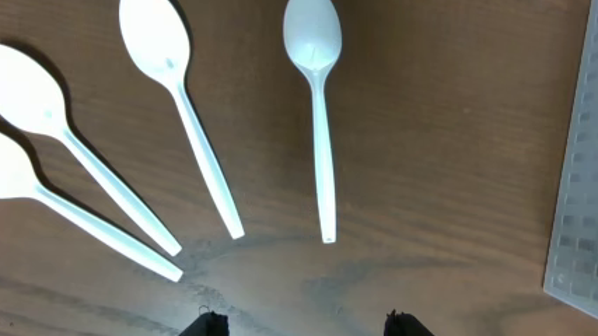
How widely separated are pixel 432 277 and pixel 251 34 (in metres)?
0.197

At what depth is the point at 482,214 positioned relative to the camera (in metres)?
0.299

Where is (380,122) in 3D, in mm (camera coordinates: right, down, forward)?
(53, -30, 298)

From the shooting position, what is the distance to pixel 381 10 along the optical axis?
0.303 m

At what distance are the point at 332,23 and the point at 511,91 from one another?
0.129 meters

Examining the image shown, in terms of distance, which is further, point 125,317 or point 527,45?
point 527,45

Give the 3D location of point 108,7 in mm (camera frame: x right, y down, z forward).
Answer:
(-122, -102, 292)

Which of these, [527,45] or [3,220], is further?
[527,45]

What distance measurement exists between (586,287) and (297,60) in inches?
8.57

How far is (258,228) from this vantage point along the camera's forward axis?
0.290m

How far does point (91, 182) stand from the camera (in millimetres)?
285

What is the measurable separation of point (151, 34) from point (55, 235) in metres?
0.139

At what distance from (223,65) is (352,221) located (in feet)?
0.429

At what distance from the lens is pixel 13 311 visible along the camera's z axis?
0.913ft

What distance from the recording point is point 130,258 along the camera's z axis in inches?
11.18

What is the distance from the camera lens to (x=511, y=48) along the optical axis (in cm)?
30.7

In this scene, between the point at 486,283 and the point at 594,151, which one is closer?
the point at 594,151

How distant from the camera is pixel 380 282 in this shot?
0.960 feet

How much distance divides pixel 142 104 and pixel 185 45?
46 mm

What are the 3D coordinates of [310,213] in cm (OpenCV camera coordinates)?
(0.7, 2.9, 29.2)

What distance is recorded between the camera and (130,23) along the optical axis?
0.938 feet
